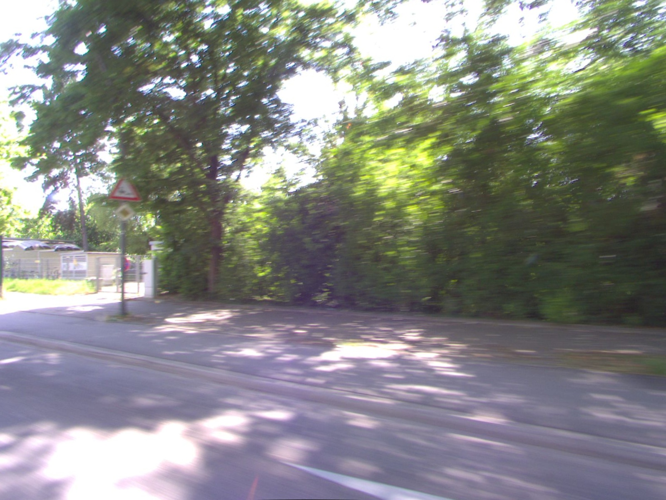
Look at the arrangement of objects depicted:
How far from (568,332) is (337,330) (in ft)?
15.0

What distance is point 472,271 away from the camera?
31.7ft

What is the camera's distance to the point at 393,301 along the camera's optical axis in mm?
10945

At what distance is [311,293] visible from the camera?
39.9 ft

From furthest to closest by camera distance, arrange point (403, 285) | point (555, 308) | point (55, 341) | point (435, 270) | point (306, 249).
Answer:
point (306, 249)
point (403, 285)
point (435, 270)
point (555, 308)
point (55, 341)

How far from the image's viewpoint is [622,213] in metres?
8.28

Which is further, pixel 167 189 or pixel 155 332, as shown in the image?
pixel 167 189

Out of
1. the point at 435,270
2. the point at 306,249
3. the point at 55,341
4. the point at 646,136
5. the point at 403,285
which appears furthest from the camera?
the point at 306,249

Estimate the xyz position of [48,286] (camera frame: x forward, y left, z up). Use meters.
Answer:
(18.64, 13.58, -1.66)

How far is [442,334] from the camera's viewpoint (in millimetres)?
8080

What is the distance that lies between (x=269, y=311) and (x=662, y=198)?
983 centimetres

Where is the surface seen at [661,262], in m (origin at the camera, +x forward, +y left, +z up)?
(8.96, -6.81, -0.26)

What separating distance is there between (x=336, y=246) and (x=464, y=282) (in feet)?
13.1

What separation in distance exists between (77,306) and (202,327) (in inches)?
270

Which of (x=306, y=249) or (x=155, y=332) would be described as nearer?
(x=155, y=332)

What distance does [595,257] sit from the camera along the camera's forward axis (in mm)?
8487

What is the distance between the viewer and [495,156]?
882 centimetres

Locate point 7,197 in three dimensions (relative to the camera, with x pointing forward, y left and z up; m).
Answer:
(17.78, 14.84, 2.31)

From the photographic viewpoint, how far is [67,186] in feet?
101

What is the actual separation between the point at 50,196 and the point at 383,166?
1250 inches

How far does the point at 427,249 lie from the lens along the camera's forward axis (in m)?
10.2

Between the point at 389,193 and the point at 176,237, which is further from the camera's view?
the point at 176,237

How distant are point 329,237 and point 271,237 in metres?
1.76
